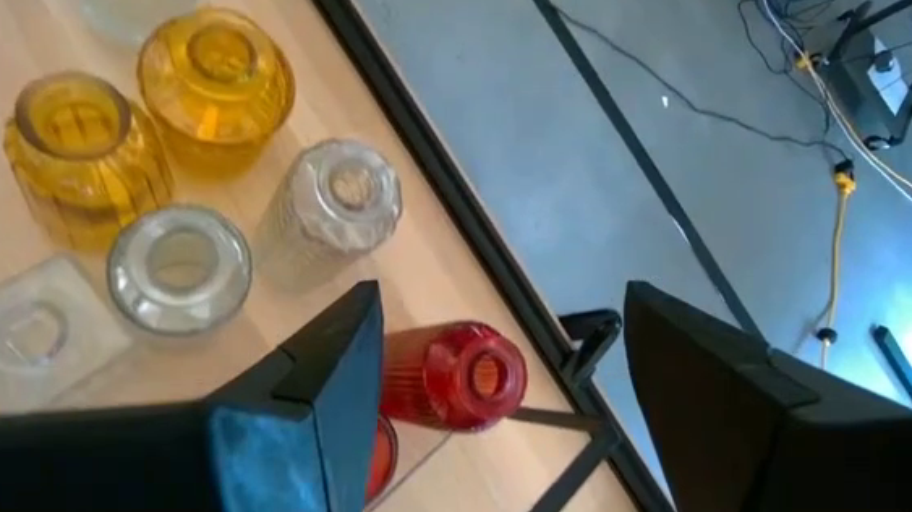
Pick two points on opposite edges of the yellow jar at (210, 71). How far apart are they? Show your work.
Actual size ≈ 7.6 cm
Endpoints: (183, 17), (254, 159)
Size in the image = √((254 − 183)² + (159 − 17)²) = 159 px
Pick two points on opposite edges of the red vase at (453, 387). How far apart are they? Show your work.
Actual size ≈ 4.6 cm
Endpoints: (453, 323), (453, 430)
Size in the image = 430 − 323 = 107 px
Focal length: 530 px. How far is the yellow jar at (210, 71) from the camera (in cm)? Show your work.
Distance from the camera = focal length × actual size / size in the image = 530 × 7.6 / 159 = 25.3 cm
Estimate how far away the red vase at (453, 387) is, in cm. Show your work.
Distance from the camera = focal length × actual size / size in the image = 530 × 4.6 / 107 = 22.8 cm
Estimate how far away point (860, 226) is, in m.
2.409
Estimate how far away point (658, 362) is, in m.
0.090
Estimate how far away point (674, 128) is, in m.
1.948
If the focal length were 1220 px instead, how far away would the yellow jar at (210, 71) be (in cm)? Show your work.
Distance from the camera = focal length × actual size / size in the image = 1220 × 7.6 / 159 = 58.3 cm
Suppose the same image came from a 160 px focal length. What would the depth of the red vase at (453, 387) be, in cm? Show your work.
Distance from the camera = focal length × actual size / size in the image = 160 × 4.6 / 107 = 6.9 cm
